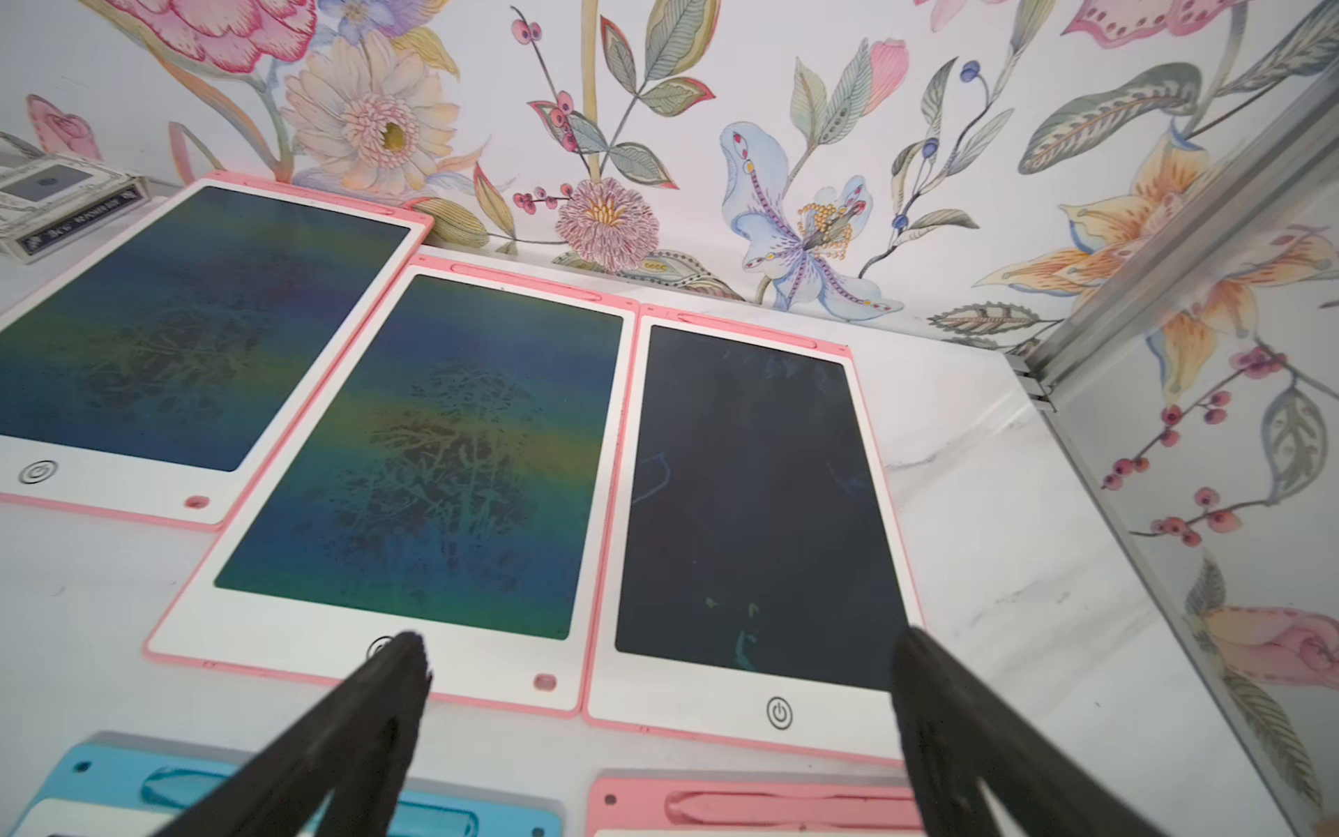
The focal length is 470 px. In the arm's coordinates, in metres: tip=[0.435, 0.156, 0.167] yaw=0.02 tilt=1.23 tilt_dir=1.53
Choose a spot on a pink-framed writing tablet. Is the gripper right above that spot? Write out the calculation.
Pink-framed writing tablet: pixel (755, 612)
Going straight down, the gripper lands at: (597, 778)
Offset right in the picture ≈ 0.081 m
Offset up in the picture ≈ 0.072 m
Picture right, in the arm's axes = (cos(yaw), sin(yaw)) = (cos(0.02), sin(0.02)) = (1.000, 0.020)
Picture up, in the arm's axes = (-sin(yaw), cos(yaw)) = (-0.020, 1.000)
Move = offset right × picture right + offset up × picture up = 0.081 × (1.000, 0.020) + 0.072 × (-0.020, 1.000) = (0.080, 0.074) m
New position = tip + move = (0.435, 0.156) + (0.080, 0.074) = (0.515, 0.230) m
Length of the move = √(0.080² + 0.074²) = 0.109 m
Lined up (within 0.02 m)? 0.109 ≥ 0.02, so no
